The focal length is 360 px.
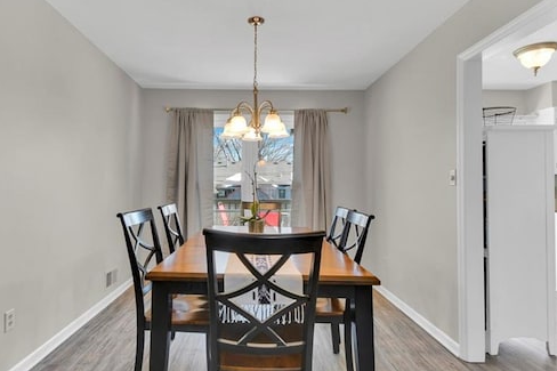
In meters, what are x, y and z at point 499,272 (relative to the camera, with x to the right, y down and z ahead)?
(1.53, 0.61, 2.62)

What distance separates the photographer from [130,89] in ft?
13.4

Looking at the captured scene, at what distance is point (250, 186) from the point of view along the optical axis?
472 cm

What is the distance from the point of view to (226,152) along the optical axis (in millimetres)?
4710

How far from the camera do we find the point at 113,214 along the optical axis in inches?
142

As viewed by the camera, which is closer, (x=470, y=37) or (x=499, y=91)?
(x=470, y=37)

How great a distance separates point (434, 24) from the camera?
9.61ft

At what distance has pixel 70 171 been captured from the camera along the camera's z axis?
2726 mm

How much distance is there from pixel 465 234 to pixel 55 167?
2.94 meters

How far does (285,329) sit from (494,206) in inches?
72.0

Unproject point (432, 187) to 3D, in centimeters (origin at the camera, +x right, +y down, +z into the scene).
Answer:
(124, 2, 305)

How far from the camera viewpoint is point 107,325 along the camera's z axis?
115 inches

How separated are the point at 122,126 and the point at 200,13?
1775 millimetres

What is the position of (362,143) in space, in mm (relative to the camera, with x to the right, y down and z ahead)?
(1068, -543, 4778)

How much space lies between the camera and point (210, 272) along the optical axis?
134 centimetres

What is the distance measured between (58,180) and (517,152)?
10.8ft

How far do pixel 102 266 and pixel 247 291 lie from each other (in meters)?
2.52

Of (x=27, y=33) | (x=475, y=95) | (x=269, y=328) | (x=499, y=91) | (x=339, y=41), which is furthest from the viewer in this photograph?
(x=499, y=91)

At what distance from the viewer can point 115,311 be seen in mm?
3265

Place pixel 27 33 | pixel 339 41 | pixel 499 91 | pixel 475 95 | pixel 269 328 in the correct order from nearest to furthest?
pixel 269 328 < pixel 27 33 < pixel 475 95 < pixel 339 41 < pixel 499 91

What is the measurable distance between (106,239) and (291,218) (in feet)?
7.32

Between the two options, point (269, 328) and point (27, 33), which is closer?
point (269, 328)

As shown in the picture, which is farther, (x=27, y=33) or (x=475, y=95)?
(x=475, y=95)
